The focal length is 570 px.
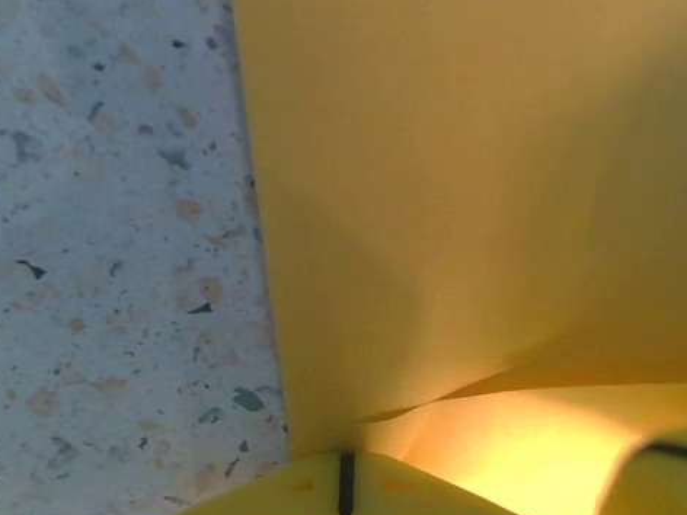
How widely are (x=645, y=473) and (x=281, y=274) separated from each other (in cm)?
5.3

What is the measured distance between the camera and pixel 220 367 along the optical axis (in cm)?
8.1

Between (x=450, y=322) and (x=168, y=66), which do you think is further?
(x=450, y=322)

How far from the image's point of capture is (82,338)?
0.246 feet

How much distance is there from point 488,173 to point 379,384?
0.036 m

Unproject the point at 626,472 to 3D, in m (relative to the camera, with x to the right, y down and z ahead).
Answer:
(0.037, 0.028, 0.073)

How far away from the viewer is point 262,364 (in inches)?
3.24

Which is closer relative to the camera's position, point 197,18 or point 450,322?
point 197,18

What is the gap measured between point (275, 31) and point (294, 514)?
5.9cm

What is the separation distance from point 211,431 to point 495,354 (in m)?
0.046

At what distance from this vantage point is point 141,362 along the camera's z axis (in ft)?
0.255

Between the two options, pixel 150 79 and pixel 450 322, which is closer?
pixel 150 79

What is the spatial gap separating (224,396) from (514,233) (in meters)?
0.050

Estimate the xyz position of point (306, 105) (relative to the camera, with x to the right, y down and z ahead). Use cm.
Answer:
(-0.5, -1.9, 7.3)

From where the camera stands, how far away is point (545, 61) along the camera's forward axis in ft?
0.259

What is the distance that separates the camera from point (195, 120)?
0.230 feet

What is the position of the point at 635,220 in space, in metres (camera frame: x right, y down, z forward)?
(0.046, -0.006, 0.090)

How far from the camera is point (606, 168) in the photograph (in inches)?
3.39

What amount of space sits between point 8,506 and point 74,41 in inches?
2.55

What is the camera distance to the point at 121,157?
69 millimetres

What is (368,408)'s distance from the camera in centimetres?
8.8
